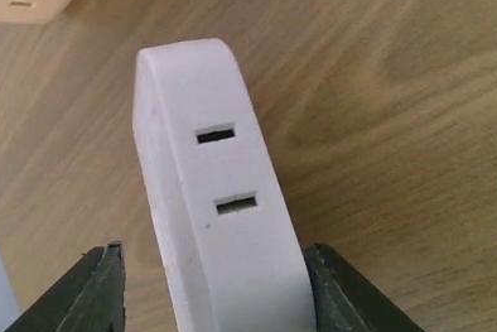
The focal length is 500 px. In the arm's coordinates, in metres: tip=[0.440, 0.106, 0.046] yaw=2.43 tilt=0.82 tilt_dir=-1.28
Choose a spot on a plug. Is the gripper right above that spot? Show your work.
Plug: at (237, 277)
Where the gripper would land: (300, 236)
Error right in the image: about 0.015 m, ignoring height (the point only appears left of the landing spot because of the viewpoint)
Error up in the image: about 0.007 m, ignoring height (the point only appears below the landing spot because of the viewpoint)
Image right, in the arm's axes = (cos(yaw), sin(yaw)) = (cos(2.43), sin(2.43)) = (-0.757, 0.653)
Image up, in the arm's axes = (-sin(yaw), cos(yaw)) = (-0.653, -0.757)
Move = error right * image right + error up * image up = 0.015 * (-0.757, 0.653) + 0.007 * (-0.653, -0.757) = (-0.016, 0.004) m
Goal = tip + move = (0.440, 0.106) + (-0.016, 0.004) = (0.424, 0.110) m
Length of the move = sqrt((-0.016)^2 + 0.004^2) = 0.016 m
Lined up (within 0.02 m)? 0.016 < 0.02, so yes
